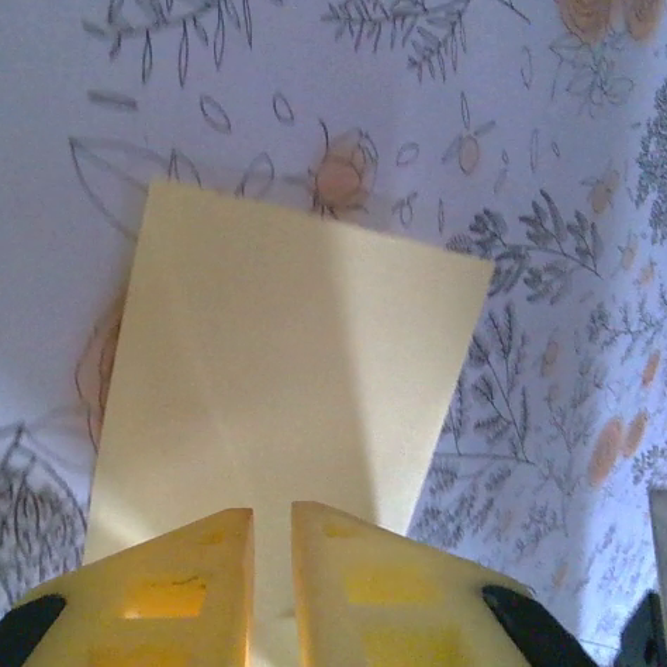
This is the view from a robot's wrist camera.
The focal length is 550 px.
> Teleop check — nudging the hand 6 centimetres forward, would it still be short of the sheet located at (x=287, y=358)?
no
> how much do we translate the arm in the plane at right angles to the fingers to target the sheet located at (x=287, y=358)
0.3 centimetres right and 1.4 centimetres up
